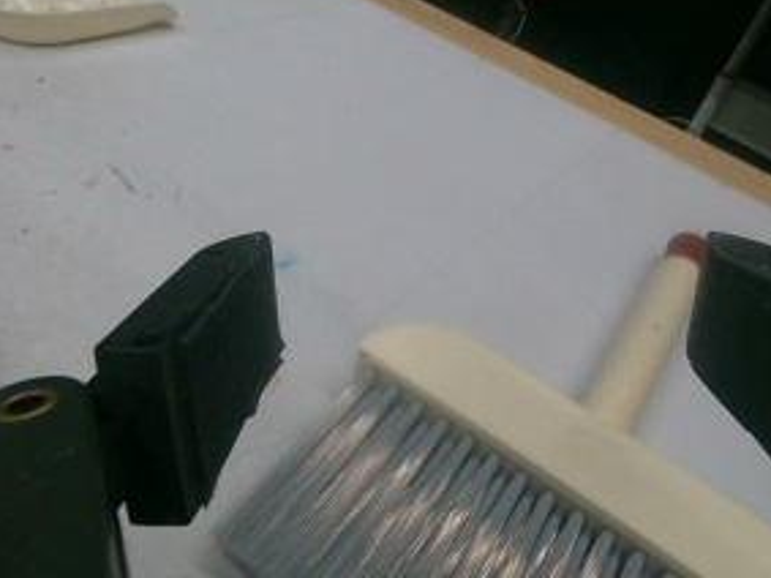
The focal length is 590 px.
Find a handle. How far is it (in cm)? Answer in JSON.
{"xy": [614, 402], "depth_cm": 21.4}
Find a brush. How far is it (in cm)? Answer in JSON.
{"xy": [461, 475], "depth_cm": 18.1}
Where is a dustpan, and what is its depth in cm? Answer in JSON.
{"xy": [74, 6], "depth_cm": 33.8}
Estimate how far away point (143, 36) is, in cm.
36.3
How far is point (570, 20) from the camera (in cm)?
185.3
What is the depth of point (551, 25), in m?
1.912
